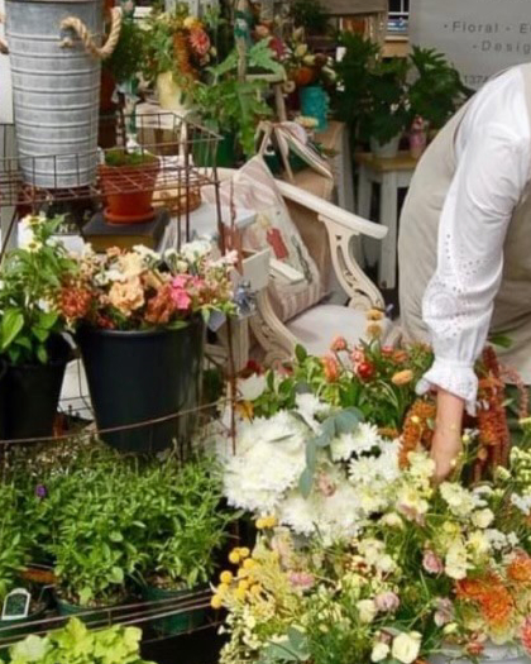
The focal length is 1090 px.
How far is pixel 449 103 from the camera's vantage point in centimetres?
467

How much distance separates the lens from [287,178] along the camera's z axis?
12.5 feet

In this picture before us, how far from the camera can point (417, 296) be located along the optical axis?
99.3 inches

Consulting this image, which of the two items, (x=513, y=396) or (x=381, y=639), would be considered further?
(x=513, y=396)

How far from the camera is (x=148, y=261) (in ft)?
6.86

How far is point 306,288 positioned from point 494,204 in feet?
4.27

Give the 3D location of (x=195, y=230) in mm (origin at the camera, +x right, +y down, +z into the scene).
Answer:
(-173, -250, 2688)

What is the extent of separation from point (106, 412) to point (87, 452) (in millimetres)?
229

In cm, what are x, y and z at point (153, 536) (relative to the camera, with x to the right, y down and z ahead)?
(-22, 40, 218)

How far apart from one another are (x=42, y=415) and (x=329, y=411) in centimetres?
55

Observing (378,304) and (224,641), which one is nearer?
(224,641)

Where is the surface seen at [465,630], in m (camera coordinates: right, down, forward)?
(0.36, 0.54, 2.01)

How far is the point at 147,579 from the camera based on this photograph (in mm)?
2211

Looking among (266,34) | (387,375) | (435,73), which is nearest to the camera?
(387,375)

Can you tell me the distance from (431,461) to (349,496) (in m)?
0.19

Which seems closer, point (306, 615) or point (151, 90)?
point (306, 615)

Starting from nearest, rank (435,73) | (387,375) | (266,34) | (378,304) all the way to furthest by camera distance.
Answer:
(387,375)
(378,304)
(266,34)
(435,73)

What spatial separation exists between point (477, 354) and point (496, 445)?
19 cm

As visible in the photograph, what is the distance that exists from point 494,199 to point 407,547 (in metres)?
0.66

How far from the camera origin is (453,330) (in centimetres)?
197

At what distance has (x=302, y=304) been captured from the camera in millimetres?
3202

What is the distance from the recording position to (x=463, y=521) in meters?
2.03

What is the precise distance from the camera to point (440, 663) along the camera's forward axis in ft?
6.88
